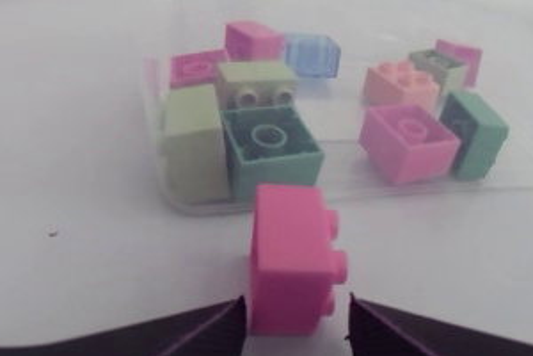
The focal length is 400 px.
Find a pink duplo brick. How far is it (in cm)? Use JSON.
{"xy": [299, 266], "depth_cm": 9.2}
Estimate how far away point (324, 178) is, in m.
0.16
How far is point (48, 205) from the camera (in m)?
0.14
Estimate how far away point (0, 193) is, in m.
0.14
